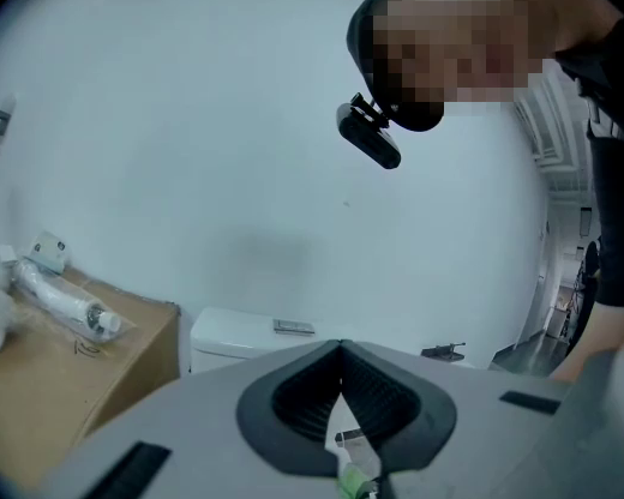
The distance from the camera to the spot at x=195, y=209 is 42.5 cm.
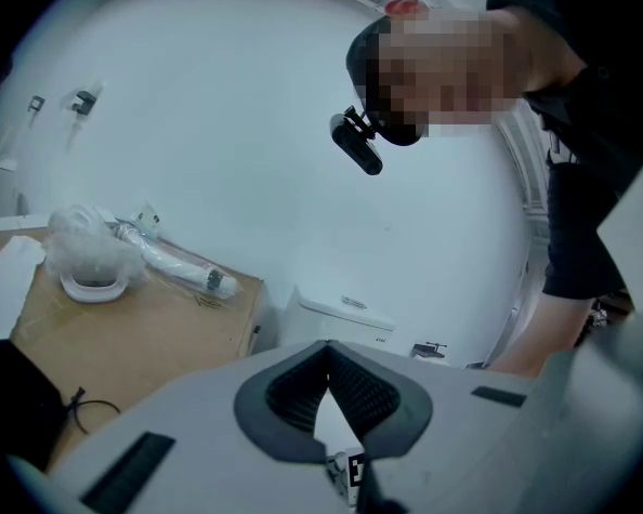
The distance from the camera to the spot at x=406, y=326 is 80.5 cm.
